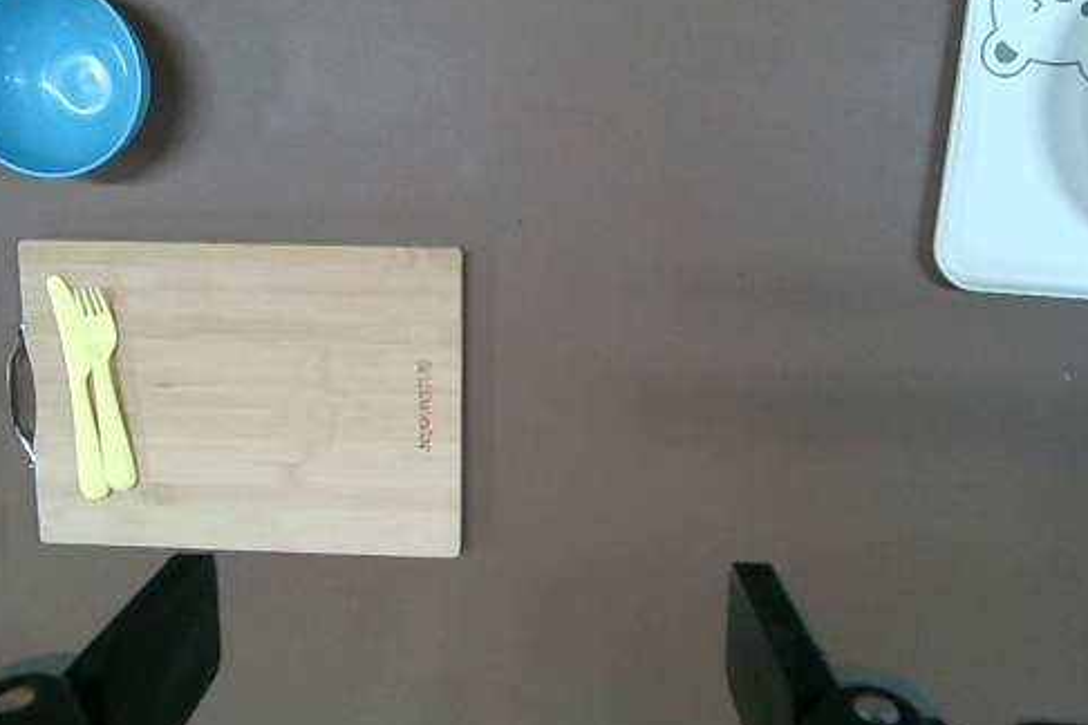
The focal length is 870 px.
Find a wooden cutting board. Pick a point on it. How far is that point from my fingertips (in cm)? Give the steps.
Where the fingertips would meet: at (474, 610), depth: about 16.4 cm
Wooden cutting board: at (240, 399), depth: about 65.0 cm
Forward = object depth - fingertip depth = 65.0 - 16.4 = 48.6 cm
Right of the fingertips: about -20.6 cm
Down from the fingertips: about 2.5 cm
Straight-line distance = sqrt(forward^2 + right^2 + down^2) = sqrt(48.6^2 + (-20.6)^2 + 2.5^2) = 52.8 cm
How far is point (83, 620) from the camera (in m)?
0.69
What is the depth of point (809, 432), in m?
0.66
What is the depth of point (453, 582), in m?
0.68
